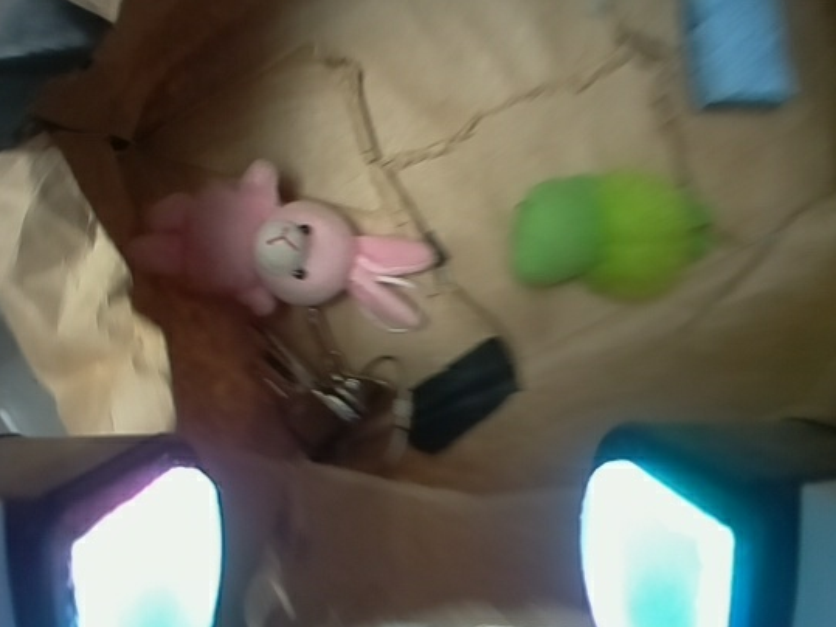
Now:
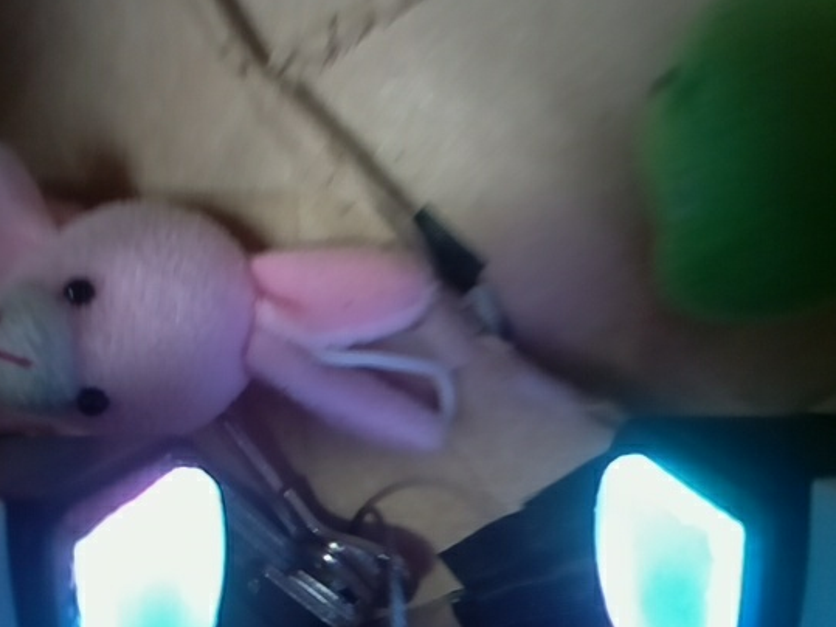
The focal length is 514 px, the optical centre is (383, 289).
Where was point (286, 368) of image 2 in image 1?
[366, 281]
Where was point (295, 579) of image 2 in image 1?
[333, 394]
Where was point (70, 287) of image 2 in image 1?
[302, 227]
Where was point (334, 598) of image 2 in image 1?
[350, 410]
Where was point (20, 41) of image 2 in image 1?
[258, 114]
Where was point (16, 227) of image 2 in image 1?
[272, 199]
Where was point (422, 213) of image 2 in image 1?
[429, 232]
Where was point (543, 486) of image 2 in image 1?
[456, 357]
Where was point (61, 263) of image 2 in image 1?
[296, 217]
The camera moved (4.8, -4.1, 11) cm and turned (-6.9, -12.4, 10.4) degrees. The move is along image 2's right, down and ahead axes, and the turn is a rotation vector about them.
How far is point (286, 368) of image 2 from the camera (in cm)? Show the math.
Same point in image 1: (366, 281)
Lens distortion: small
Without the rotation = (366, 281) rotated by (6.9, 12.4, -10.4) degrees = (471, 211)
Shift in x = 471 − 286 = 185 px
Pixels from centre = 471 − 383 = 88 px
Depth = (focal length × move right − pixels from centre × move ahead) ÷ shift = (514 × 4.8 − 88 × 11) ÷ 185 = (2467.2 − 968) ÷ 185 = 1499.2 ÷ 185 = 8.1 cm
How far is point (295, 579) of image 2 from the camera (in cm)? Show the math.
Same point in image 1: (333, 394)
Lens distortion: small
Without the rotation = (333, 394) rotated by (6.9, 12.4, -10.4) degrees = (458, 328)
Shift in y = 328 − 579 = -251 px
Pixels from centre = 328 − 289 = 39 px
Depth = (focal length × move down − pixels from centre × move ahead) ÷ shift = (514 × (-4.1) − 39 × 11) ÷ (-251) = (-2107.4 − 429) ÷ (-251) = -2536.4 ÷ (-251) = 10.1 cm
